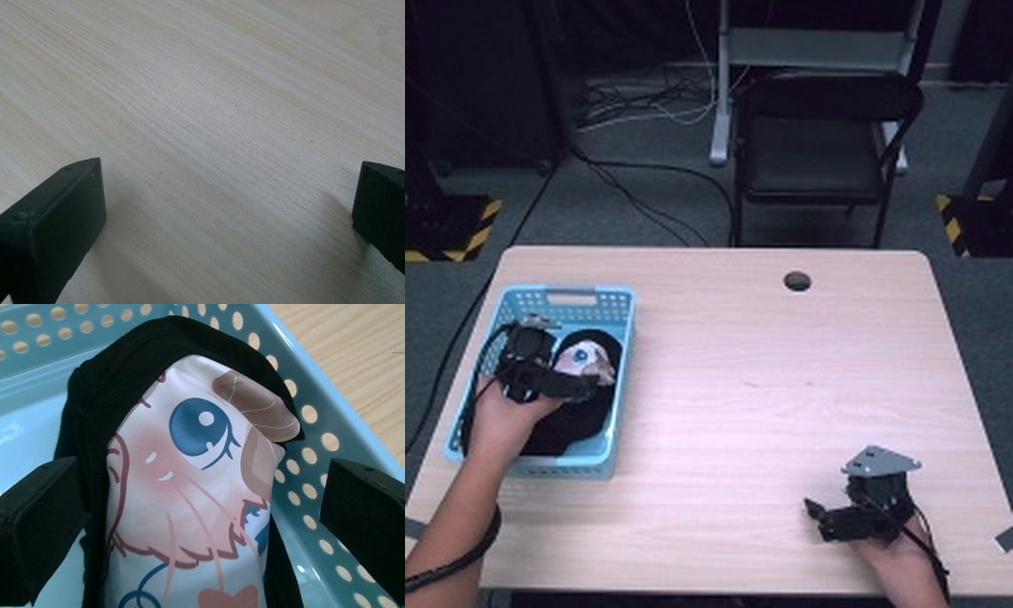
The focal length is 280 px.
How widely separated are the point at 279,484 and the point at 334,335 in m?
0.166

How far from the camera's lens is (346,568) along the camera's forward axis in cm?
14.9

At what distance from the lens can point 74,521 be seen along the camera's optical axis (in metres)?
0.083

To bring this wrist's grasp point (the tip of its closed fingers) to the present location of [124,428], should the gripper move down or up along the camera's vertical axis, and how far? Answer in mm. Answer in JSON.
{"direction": "up", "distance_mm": 17}

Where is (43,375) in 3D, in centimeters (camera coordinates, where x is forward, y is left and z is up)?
(18.8, 11.5, 5.8)

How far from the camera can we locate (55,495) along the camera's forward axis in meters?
0.072

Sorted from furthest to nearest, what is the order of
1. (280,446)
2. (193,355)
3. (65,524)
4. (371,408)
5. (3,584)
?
(371,408) → (280,446) → (193,355) → (65,524) → (3,584)

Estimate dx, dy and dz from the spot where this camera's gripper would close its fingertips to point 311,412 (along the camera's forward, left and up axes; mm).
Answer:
(13, -49, 27)

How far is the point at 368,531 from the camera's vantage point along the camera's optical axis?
79mm

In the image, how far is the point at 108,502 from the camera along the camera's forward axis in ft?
0.303

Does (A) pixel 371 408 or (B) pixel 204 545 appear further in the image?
(A) pixel 371 408

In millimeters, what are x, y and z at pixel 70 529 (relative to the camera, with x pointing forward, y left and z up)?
(81, 41, -22)

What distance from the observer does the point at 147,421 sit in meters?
0.095

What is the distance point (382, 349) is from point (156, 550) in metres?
0.274

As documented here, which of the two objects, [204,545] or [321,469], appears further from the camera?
[321,469]

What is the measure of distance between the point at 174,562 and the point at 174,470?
0.029 m

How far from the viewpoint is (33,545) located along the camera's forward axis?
0.204ft

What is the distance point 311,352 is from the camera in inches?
9.47

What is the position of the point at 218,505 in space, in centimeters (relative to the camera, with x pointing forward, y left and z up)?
(9.0, -0.5, -1.6)

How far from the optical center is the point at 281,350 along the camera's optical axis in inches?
5.01

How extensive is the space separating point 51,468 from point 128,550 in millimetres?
36

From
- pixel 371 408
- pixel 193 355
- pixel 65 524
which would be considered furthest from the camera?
pixel 371 408

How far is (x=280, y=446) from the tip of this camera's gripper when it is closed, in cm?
4.1

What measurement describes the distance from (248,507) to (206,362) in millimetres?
56

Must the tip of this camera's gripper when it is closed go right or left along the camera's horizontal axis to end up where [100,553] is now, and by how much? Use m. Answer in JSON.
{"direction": "left", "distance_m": 0.034}

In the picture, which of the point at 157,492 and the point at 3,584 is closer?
the point at 3,584

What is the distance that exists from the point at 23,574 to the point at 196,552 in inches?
1.84
